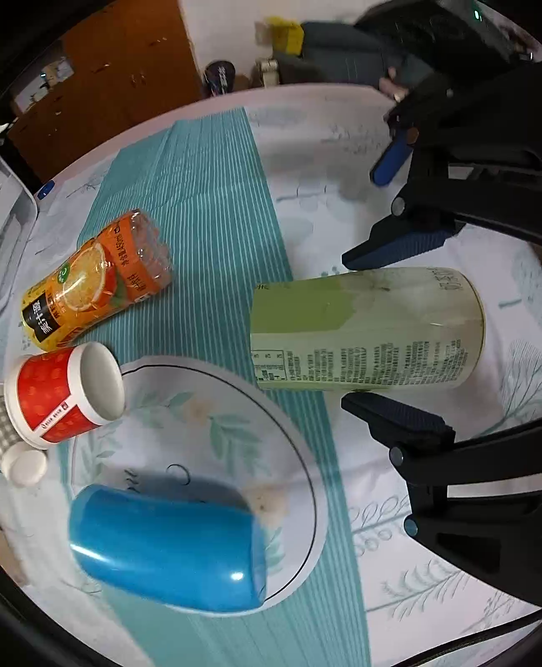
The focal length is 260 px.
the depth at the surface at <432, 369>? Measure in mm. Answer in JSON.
{"value_mm": 92}
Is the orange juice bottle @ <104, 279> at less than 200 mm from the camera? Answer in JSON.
{"value": true}
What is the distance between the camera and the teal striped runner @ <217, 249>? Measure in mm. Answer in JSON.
{"value_mm": 187}
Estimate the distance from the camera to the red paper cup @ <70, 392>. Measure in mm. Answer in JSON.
{"value_mm": 104}
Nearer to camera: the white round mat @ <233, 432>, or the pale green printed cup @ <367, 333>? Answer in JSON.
{"value": "pale green printed cup"}
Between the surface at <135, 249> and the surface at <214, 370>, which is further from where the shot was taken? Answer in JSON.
{"value": "surface at <214, 370>"}
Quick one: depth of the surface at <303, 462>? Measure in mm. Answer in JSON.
{"value_mm": 135}
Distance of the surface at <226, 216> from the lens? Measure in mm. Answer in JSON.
{"value_mm": 199}
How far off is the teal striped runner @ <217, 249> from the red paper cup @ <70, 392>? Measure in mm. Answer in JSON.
{"value_mm": 145}
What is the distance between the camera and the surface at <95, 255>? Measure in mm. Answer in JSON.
{"value_mm": 122}
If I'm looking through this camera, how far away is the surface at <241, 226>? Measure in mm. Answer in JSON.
{"value_mm": 193}
